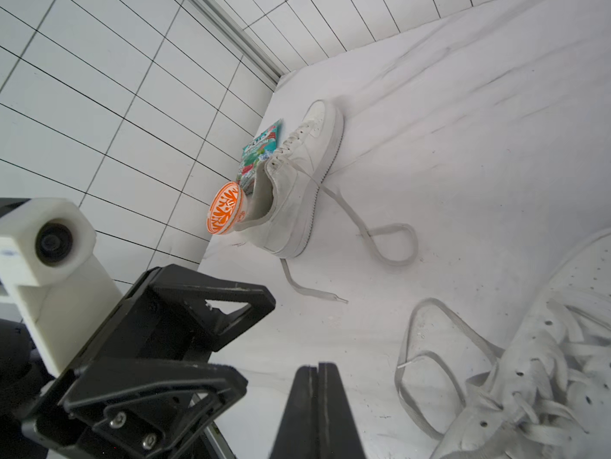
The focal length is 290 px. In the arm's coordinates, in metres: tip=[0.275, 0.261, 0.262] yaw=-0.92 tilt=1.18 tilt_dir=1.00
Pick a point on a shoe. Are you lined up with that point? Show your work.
Shoe: at (277, 221)
Where the gripper would land, going straight down: (462, 402)
Gap right in the image ≈ -0.218 m
Gap up in the image ≈ 0.227 m
Image right, in the arm's axes = (cos(yaw), sin(yaw)) = (cos(-0.92), sin(-0.92)) = (0.606, -0.796)
Image up, in the arm's axes = (-sin(yaw), cos(yaw)) = (0.796, 0.606)
Move = gap right × image right + gap up × image up = -0.218 × (0.606, -0.796) + 0.227 × (0.796, 0.606) = (0.049, 0.311) m
Goal = tip + move = (0.275, 0.261) + (0.049, 0.311) = (0.324, 0.572) m
Length of the move = √(0.049² + 0.311²) = 0.315 m
Lined up (within 0.02 m)? 0.315 ≥ 0.02, so no
